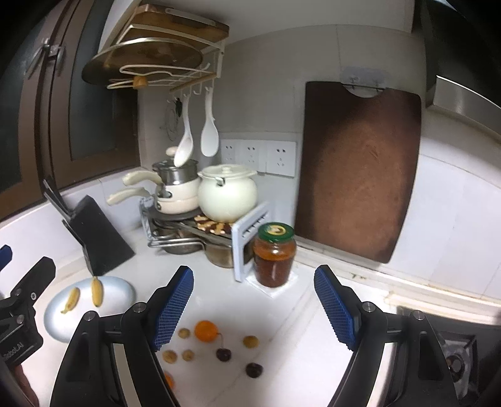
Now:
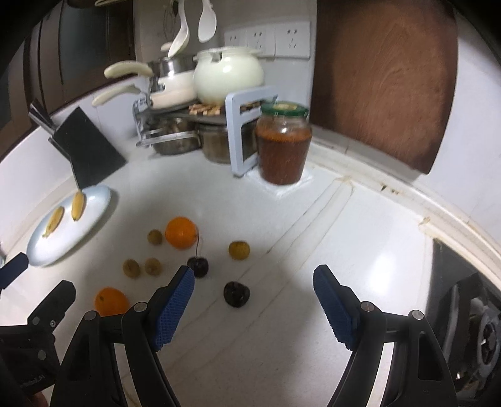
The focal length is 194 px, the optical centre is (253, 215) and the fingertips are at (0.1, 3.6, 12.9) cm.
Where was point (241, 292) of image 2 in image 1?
[257, 368]
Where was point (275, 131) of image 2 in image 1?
[269, 252]
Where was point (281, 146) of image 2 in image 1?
[274, 263]
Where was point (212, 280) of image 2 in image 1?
[235, 362]
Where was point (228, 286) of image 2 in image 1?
[248, 366]
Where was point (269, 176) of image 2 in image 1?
[264, 282]
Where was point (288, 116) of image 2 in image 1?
[279, 242]
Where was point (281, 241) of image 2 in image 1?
[279, 332]
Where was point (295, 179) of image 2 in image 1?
[284, 282]
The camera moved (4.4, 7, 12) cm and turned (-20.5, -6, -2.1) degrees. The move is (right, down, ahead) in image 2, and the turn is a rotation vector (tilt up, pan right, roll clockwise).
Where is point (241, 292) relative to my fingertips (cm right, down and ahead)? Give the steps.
Same point in image 1: (257, 368)
Lens distortion: large, but it has little effect on this depth
Without the rotation = (257, 368) rotated by (20.5, 6, 2.1) degrees = (272, 278)
Parallax in x = 272 - 241 = 31 px
Pixels from centre = 272 - 253 = 19 px
Depth = (focal length · move right - pixels from centre · move ahead) / parallax = (194 · 4.4 - 19 · 12) / 31 = (853.6 - 228) / 31 = 625.6 / 31 = 20.2 cm
Right of the camera ≈ -1.4 cm
Down from the camera ≈ 8.5 cm
From the fingertips = (right, down, depth) - fingertips = (-1.4, 8.5, 20.2) - (0.1, 3.6, 12.9) = (-1.5, 4.9, 7.3) cm
Between the fingers? no
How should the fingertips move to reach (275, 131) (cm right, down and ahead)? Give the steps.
Same point in image 1: (269, 252)
Lens distortion: too large to triangulate
Estimated depth ≈ 29.0 cm
Right of the camera ≈ 3.5 cm
Down from the camera ≈ -13.6 cm
From the fingertips = (right, down, depth) - fingertips = (3.5, -13.6, 29.0) - (0.1, 3.6, 12.9) = (3.4, -17.2, 16.1) cm
Between the fingers? no
